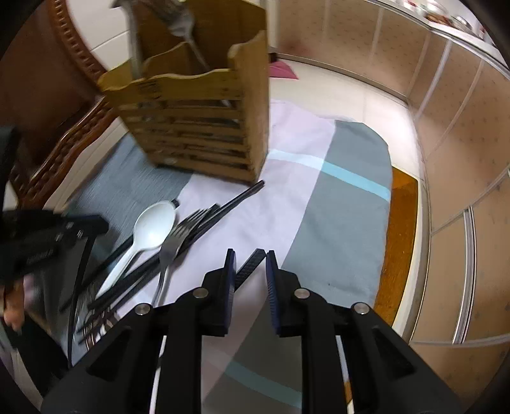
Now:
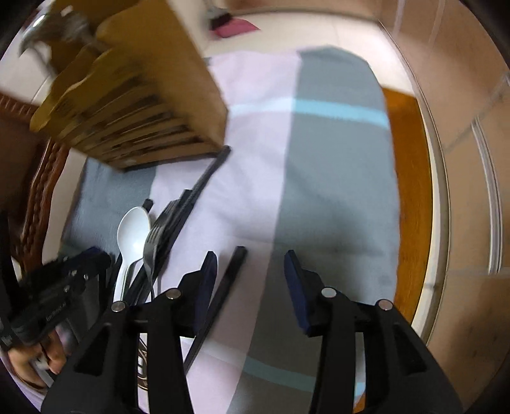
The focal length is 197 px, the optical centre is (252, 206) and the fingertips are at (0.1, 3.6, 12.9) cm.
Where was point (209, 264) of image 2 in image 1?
[231, 261]
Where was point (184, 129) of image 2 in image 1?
[240, 155]
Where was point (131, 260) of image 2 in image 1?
[142, 247]
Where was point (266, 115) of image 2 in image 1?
[299, 166]
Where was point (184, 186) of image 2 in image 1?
[215, 201]
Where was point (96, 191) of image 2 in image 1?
[120, 172]
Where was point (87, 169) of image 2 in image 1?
[118, 148]
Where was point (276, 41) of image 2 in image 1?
[309, 94]
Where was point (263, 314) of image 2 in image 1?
[257, 323]
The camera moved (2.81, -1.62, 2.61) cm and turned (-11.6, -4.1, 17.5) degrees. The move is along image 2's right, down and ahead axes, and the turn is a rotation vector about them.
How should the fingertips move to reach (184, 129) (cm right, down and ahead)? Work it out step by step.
In image 1: (240, 155)
Lens distortion: too large to triangulate
Estimated depth ≈ 11.1 cm
Right of the camera ≈ -4.2 cm
Down from the camera ≈ -4.8 cm
Offset = (right, down, depth) - fingertips = (-4.2, -4.8, 11.1) - (0.1, 3.6, 12.9) = (-4.3, -8.4, -1.8) cm
Between the fingers? no
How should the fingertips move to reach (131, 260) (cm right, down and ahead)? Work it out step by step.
In image 1: (142, 247)
Lens distortion: too large to triangulate
Estimated depth ≈ 14.7 cm
Right of the camera ≈ -10.8 cm
Down from the camera ≈ 4.8 cm
Offset = (right, down, depth) - fingertips = (-10.8, 4.8, 14.7) - (0.1, 3.6, 12.9) = (-10.9, 1.2, 1.8) cm
Between the fingers? no
